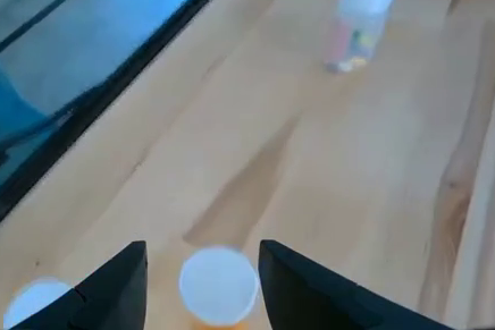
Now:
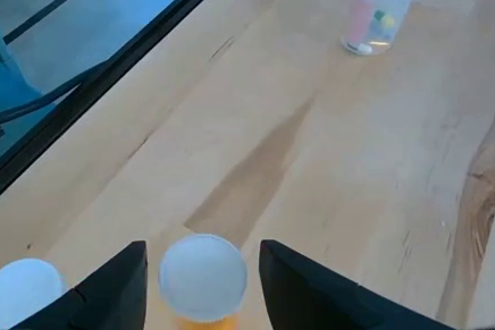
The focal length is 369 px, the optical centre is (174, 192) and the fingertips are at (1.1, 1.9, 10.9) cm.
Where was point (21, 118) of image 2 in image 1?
[24, 143]
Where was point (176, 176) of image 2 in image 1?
[174, 192]
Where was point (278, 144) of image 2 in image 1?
[269, 158]
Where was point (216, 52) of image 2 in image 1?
[207, 71]
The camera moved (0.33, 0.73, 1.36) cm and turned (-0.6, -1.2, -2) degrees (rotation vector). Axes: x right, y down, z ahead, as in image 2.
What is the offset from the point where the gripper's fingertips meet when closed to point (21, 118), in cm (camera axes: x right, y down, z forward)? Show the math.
Match in image 1: (24, 143)
Lens distortion: small
With the camera's turn undone = (24, 143) rotated by (0.6, 1.2, 2) degrees = (35, 134)
Parallax in y = 134 - 118 = 16 px
Pixels from centre = 134 - 192 = -58 px
Depth = (focal length · move down - pixels from centre · move ahead) / parallax = (369 · 0.73 - (-58) · 1.36) / 16 = (269.37 - (-78.88)) / 16 = 348.25 / 16 = 21.8 cm
Right of the camera = (x - centre x) · depth / focal length = (21 - 174) · 21.8 / 369 = -9.0 cm
Down from the camera = (y - centre y) · depth / focal length = (118 - 192) · 21.8 / 369 = -4.4 cm
From the fingertips = (right, down, depth) - fingertips = (-9.0, -4.4, 21.8) - (1.1, 1.9, 10.9) = (-10.1, -6.3, 10.9) cm
Between the fingers? no
